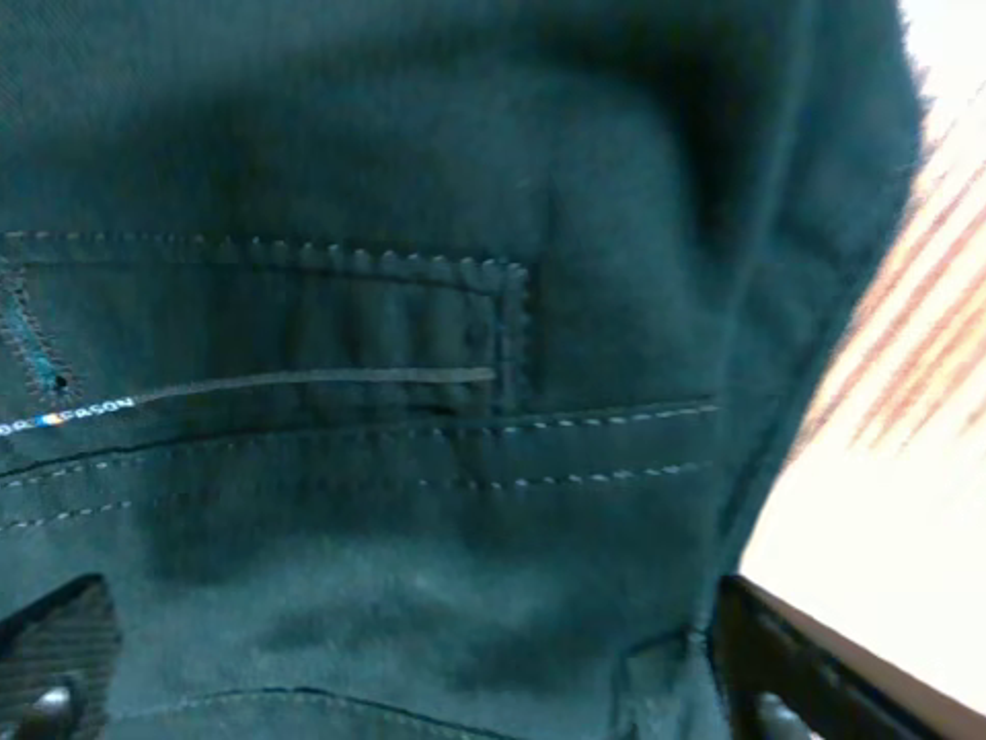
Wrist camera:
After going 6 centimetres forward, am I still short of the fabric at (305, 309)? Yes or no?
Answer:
no
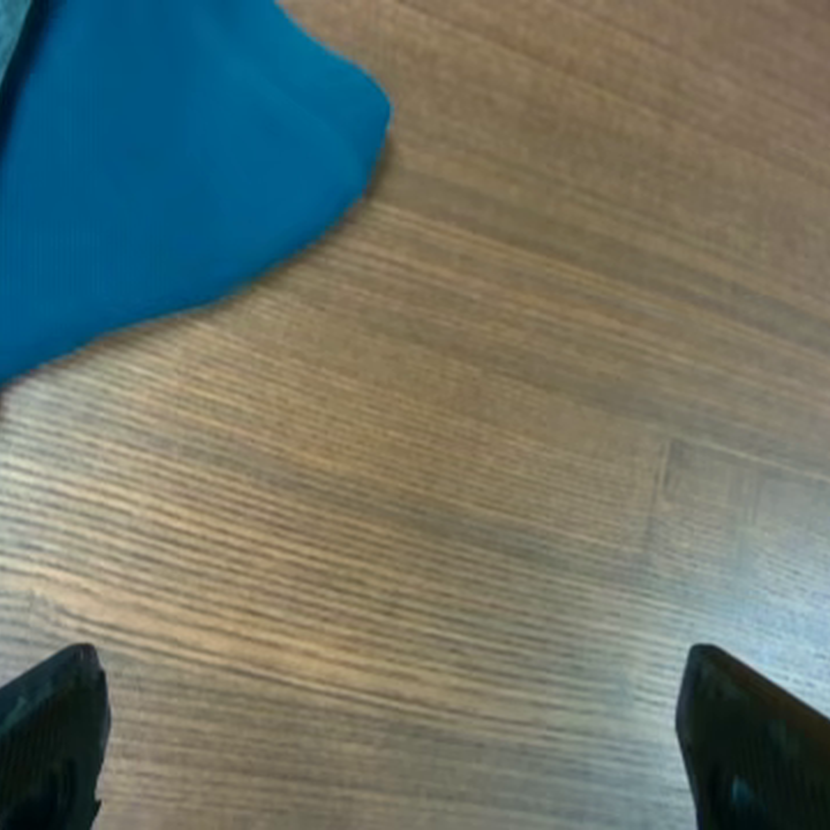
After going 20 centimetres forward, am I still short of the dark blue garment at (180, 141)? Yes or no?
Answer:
no
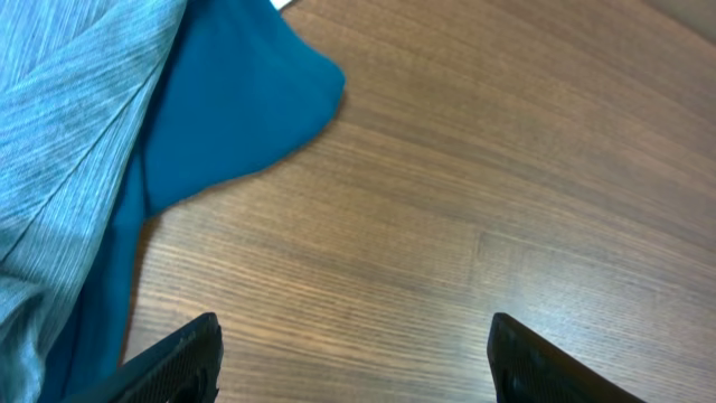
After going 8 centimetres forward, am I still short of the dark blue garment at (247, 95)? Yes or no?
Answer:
yes
